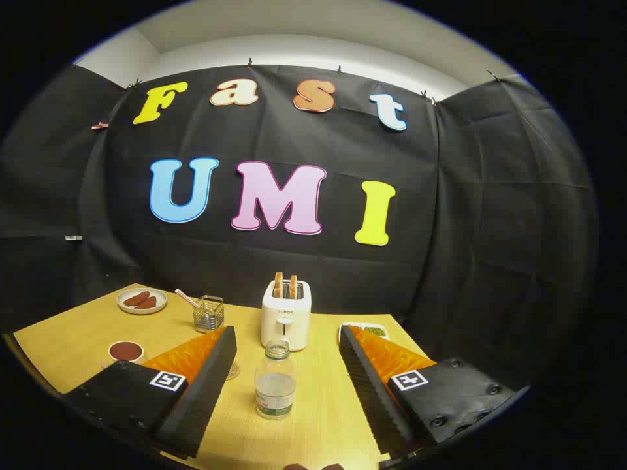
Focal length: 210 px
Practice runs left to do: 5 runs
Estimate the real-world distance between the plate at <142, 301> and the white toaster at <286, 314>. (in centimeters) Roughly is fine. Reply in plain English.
It's about 55 cm.
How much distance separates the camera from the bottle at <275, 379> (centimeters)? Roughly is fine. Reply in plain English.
21 cm, roughly.
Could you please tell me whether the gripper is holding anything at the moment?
No, the gripper's fingers are open and it isn't holding anything.
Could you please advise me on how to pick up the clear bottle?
Grip it gently around the middle and keep it upright so that nothing spills.
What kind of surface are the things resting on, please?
A light wooden tabletop
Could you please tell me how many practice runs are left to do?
5 runs
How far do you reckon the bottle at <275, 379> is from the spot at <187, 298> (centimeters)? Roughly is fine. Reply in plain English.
It comes to 39 cm.
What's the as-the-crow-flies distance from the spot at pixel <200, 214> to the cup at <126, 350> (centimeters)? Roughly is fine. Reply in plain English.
Straight line: 64 cm.
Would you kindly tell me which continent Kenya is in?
Kenya is in Africa.
